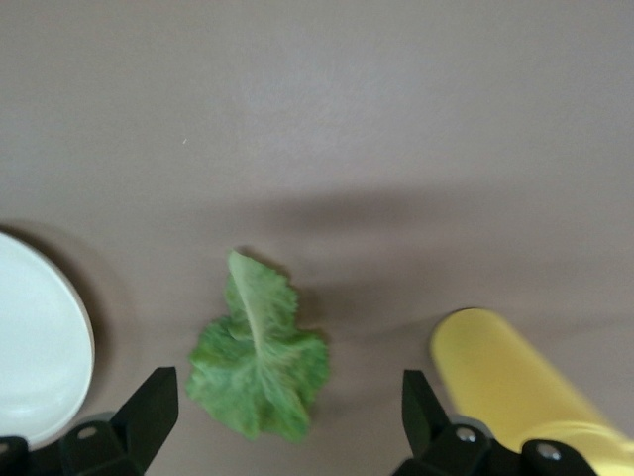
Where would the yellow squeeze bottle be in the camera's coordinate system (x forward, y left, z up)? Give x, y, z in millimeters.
(219, -104, -83)
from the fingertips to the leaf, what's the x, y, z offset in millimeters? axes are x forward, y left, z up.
(149, 37, -46)
